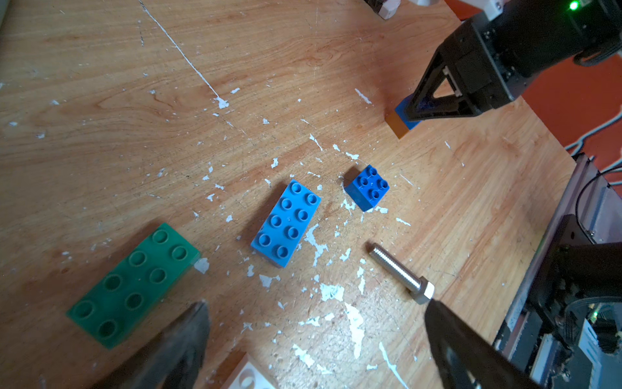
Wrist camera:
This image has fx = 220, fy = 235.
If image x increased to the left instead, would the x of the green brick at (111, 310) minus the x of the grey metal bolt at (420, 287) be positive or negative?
Positive
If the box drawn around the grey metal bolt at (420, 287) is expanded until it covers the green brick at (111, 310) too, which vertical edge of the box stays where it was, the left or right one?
Right
